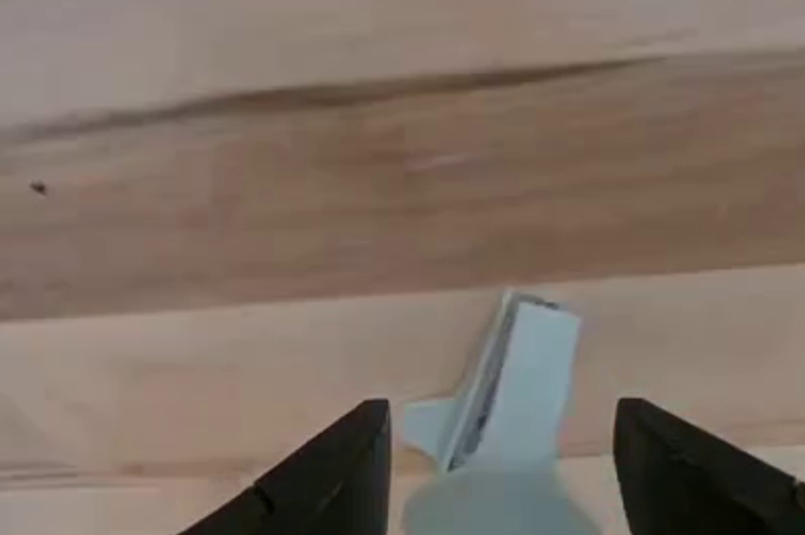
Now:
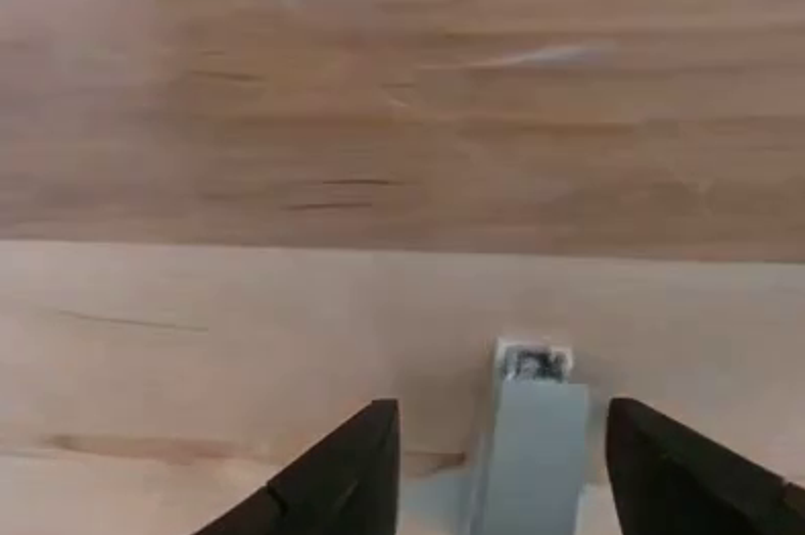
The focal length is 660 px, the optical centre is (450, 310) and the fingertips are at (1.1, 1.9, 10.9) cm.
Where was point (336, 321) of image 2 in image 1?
[353, 350]
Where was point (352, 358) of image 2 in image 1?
[365, 378]
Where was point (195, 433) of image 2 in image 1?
[240, 454]
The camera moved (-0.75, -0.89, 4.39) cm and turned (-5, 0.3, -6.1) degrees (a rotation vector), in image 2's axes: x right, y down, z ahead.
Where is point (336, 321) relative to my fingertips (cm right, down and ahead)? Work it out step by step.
Match in image 1: (353, 350)
Lens distortion: small
With the camera's turn undone = (353, 350) rotated by (5, -0.3, 6.1) degrees = (349, 282)
Disparity in y = 282 - 321 = -39 px
Pixels from centre = 282 - 310 = -28 px
Depth = (focal length * move down - pixels from centre * move ahead) / disparity = (660 * (-0.89) - (-28) * 4.39) / (-39) = (-587.4 - (-122.92)) / (-39) = -464.48 / (-39) = 11.9 cm
Right of the camera = (x - centre x) * depth / focal length = (336 - 450) * 11.9 / 660 = -2.1 cm
Down from the camera = (y - centre y) * depth / focal length = (321 - 310) * 11.9 / 660 = 0.2 cm
Offset = (right, down, depth) - fingertips = (-2.1, 0.2, 11.9) - (1.1, 1.9, 10.9) = (-3.2, -1.7, 1.0) cm
Between the fingers? maybe
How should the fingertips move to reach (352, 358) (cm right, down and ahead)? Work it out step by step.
Match in image 1: (365, 378)
Lens distortion: small
With the camera's turn undone = (365, 378) rotated by (5, -0.3, 6.1) degrees = (358, 311)
Disparity in y = 311 - 358 = -47 px
Pixels from centre = 311 - 310 = 1 px
Depth = (focal length * move down - pixels from centre * move ahead) / disparity = (660 * (-0.89) - 1 * 4.39) / (-47) = (-587.4 - 4.39) / (-47) = -591.79 / (-47) = 12.6 cm
Right of the camera = (x - centre x) * depth / focal length = (352 - 450) * 12.6 / 660 = -1.9 cm
Down from the camera = (y - centre y) * depth / focal length = (358 - 310) * 12.6 / 660 = 0.9 cm
Offset = (right, down, depth) - fingertips = (-1.9, 0.9, 12.6) - (1.1, 1.9, 10.9) = (-3.0, -1.0, 1.7) cm
Between the fingers? no
